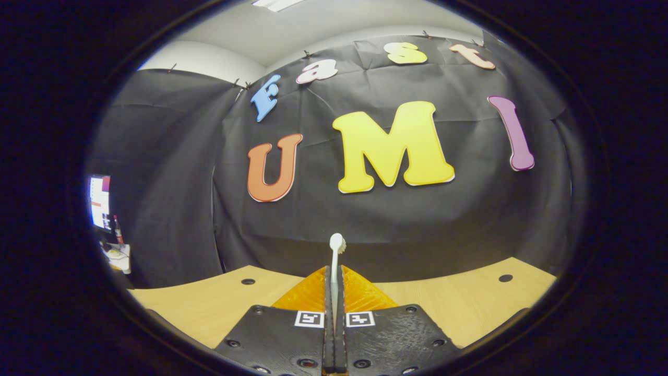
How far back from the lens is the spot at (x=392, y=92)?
roughly 49.3 cm

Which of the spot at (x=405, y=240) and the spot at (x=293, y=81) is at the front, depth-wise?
the spot at (x=405, y=240)

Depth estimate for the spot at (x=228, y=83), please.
roughly 82.6 cm

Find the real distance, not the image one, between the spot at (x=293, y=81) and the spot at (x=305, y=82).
roughly 11.0 cm

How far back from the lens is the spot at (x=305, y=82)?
roughly 67.1 cm

